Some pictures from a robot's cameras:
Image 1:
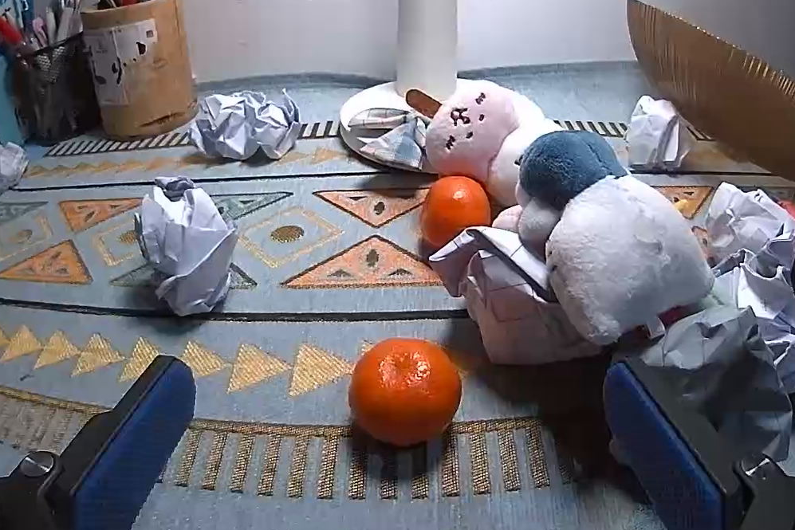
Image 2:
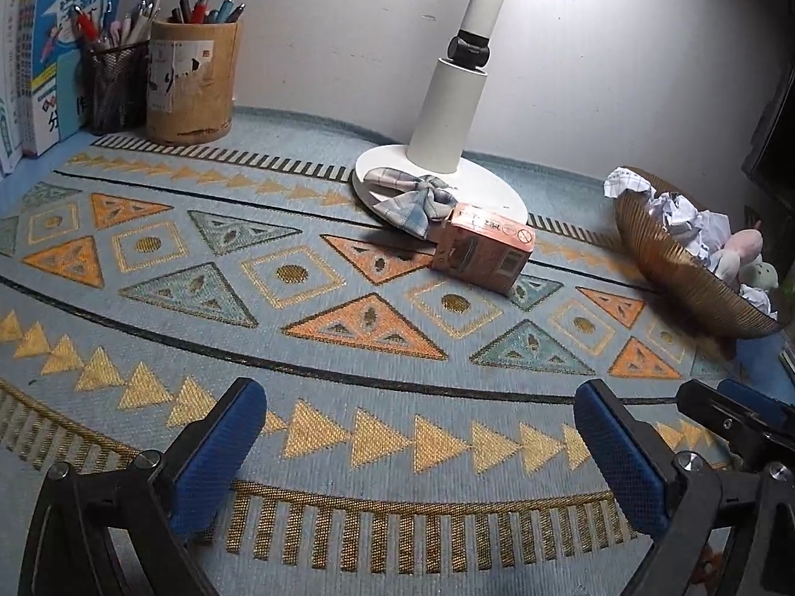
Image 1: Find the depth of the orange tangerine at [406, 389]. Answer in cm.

15 cm or so.

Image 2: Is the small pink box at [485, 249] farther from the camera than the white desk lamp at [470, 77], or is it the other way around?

Looks like the white desk lamp.

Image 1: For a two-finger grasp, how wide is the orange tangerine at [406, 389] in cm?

Around 4 cm across.

